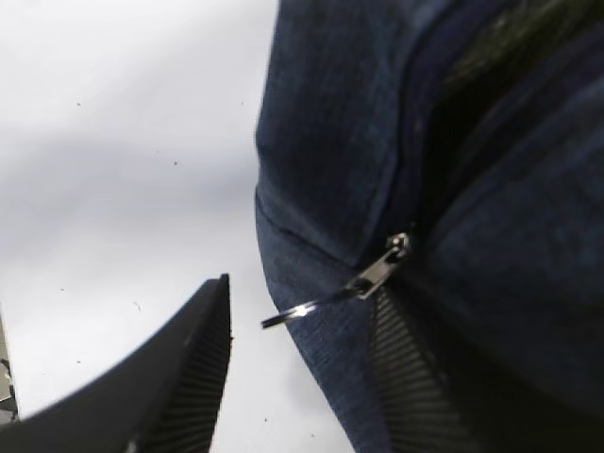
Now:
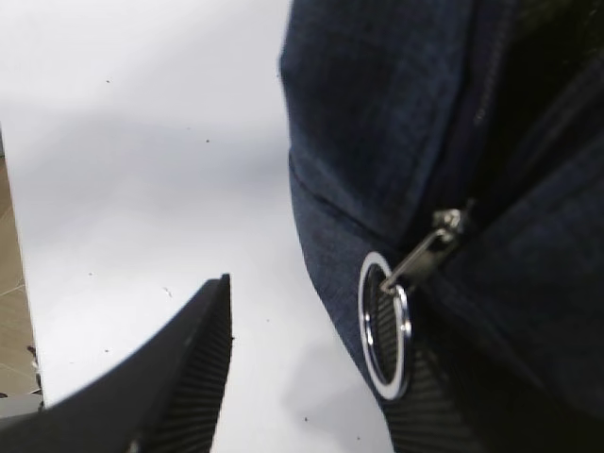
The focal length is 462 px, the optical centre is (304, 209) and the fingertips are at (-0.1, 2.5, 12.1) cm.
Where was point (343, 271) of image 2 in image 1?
[301, 288]
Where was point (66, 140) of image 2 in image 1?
[38, 160]
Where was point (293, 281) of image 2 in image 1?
[256, 293]
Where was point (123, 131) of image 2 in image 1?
[94, 152]
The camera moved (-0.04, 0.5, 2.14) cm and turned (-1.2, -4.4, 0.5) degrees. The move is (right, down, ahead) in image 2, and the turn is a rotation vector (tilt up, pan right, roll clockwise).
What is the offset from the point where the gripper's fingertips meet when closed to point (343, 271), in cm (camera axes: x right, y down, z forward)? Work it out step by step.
Match in image 1: (301, 288)
Lens distortion: small
Without the rotation = (301, 288) rotated by (1.2, 4.4, -0.5) degrees = (337, 278)
Shift in y = 278 - 271 = 7 px, too small to triangulate
Depth by eye ≈ 12.9 cm
Right of the camera = (x - centre x) × depth / focal length = (343 - 304) × 12.9 / 462 = 1.1 cm
Down from the camera = (y - centre y) × depth / focal length = (271 - 209) × 12.9 / 462 = 1.7 cm
From the fingertips = (right, down, depth) - fingertips = (1.1, 1.7, 12.9) - (-0.1, 2.5, 12.1) = (1.2, -0.8, 0.8) cm
Would closing now pinch that exact spot? maybe
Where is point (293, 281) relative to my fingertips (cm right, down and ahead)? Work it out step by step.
Match in image 1: (256, 293)
Lens distortion: small
Without the rotation = (256, 293) rotated by (1.2, 4.4, -0.5) degrees = (292, 283)
Shift in y = 283 - 281 = 2 px, too small to triangulate
Depth by eye ≈ 21.6 cm
Right of the camera = (x - centre x) × depth / focal length = (293 - 304) × 21.6 / 462 = -0.5 cm
Down from the camera = (y - centre y) × depth / focal length = (281 - 209) × 21.6 / 462 = 3.4 cm
From the fingertips = (right, down, depth) - fingertips = (-0.5, 3.4, 21.6) - (-0.1, 2.5, 12.1) = (-0.4, 0.9, 9.5) cm
Would closing now pinch that exact spot? no
